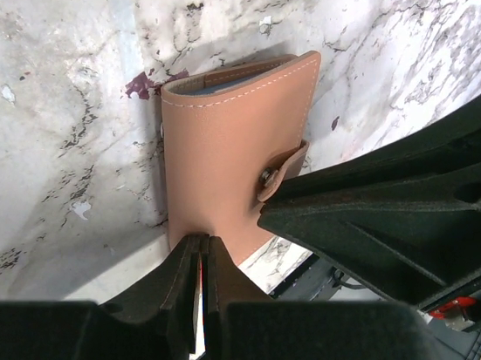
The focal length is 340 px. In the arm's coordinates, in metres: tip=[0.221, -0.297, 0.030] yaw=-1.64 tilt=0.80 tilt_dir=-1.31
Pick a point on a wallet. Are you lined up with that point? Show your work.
Wallet: at (235, 121)
Where the gripper would land if lowered straight down: (202, 243)
Gap right in the image ≈ 0.012 m
Gap up in the image ≈ 0.054 m
Image right, in the arm's axes = (cos(yaw), sin(yaw)) = (cos(-1.64), sin(-1.64)) = (-0.069, -0.998)
Image up, in the arm's axes = (-sin(yaw), cos(yaw)) = (0.998, -0.069)
Move = gap right × image right + gap up × image up = 0.012 × (-0.069, -0.998) + 0.054 × (0.998, -0.069) = (0.053, -0.016) m
New position = tip + move = (0.221, -0.297) + (0.053, -0.016) = (0.274, -0.313) m
Length of the move = √(0.053² + (-0.016)²) = 0.055 m
Lined up (within 0.02 m)? 0.055 ≥ 0.02, so no
